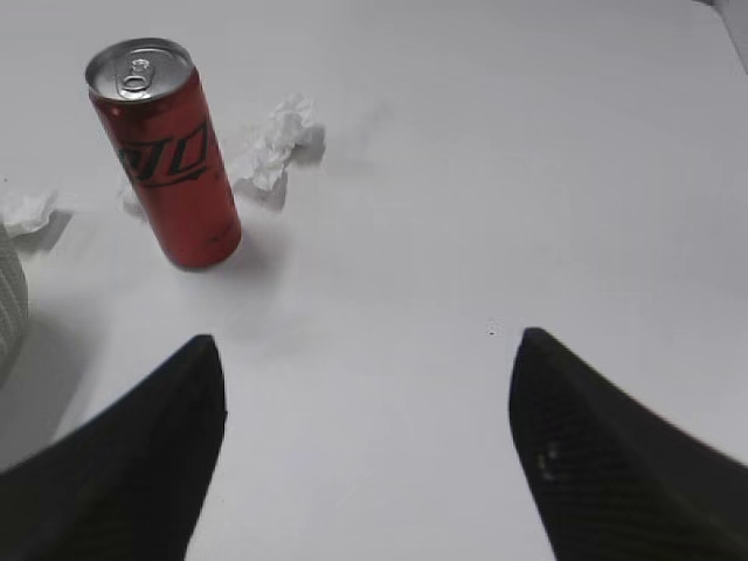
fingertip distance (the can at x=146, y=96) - 21.9cm
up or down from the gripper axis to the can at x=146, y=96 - up
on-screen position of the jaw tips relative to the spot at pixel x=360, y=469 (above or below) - above
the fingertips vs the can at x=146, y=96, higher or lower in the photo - lower
